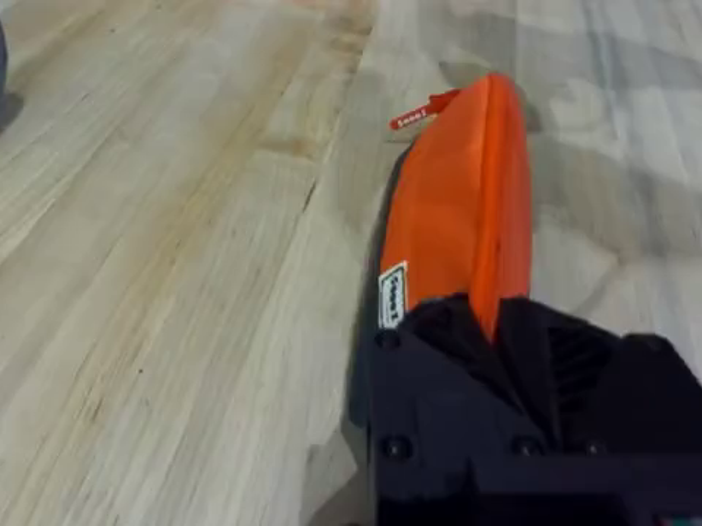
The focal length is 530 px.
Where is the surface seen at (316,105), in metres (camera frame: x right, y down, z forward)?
(-0.026, -0.119, 0.406)

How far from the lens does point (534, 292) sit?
32.3cm

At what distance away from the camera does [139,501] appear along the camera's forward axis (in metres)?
0.219

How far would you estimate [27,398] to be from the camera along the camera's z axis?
23.8 centimetres

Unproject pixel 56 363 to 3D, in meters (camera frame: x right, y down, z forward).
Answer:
(-0.137, 0.047, 0.250)

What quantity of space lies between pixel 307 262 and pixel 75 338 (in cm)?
12.5

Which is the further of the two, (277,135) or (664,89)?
(664,89)

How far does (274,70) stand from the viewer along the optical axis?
42.6cm

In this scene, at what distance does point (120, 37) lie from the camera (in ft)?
1.381

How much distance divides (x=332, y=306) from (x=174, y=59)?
0.251m

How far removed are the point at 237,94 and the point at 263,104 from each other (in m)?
0.022

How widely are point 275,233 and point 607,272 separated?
0.215m

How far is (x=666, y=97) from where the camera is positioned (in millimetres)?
501

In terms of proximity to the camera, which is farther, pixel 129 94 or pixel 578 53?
pixel 578 53

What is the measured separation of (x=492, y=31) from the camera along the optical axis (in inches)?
20.71

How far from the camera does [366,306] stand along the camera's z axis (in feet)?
0.976

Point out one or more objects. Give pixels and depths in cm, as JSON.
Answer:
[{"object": "bag", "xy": [464, 190], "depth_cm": 22.5}]
